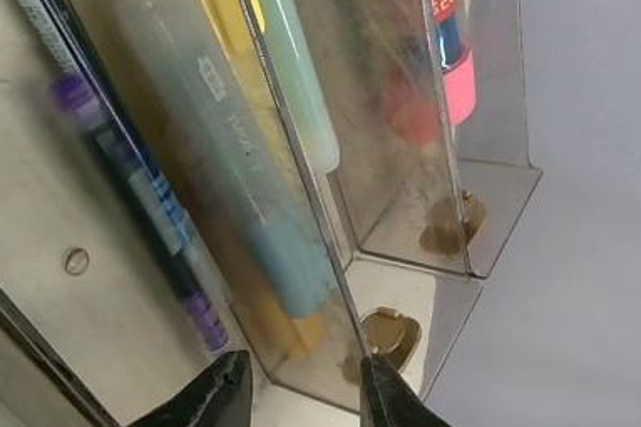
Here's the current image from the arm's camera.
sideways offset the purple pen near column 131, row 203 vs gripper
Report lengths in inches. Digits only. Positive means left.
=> 2.1
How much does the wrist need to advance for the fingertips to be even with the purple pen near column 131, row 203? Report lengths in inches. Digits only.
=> 2.4
